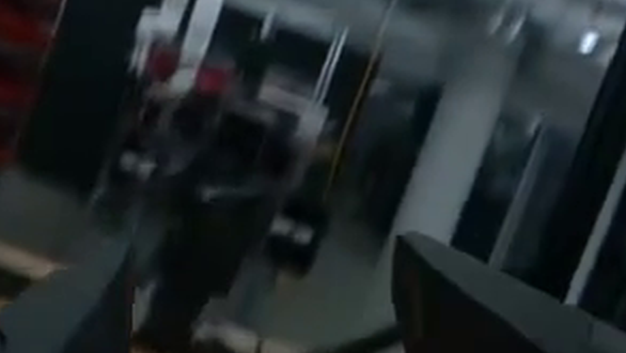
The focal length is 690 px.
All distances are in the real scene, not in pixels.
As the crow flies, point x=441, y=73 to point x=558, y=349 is 4.4 meters.
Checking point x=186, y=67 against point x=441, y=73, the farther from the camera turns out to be point x=441, y=73.
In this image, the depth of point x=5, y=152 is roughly 3.9 meters.
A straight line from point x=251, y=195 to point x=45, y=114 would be 4.0 meters long.
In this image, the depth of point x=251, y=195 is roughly 0.6 meters.
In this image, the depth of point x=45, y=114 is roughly 4.2 meters.
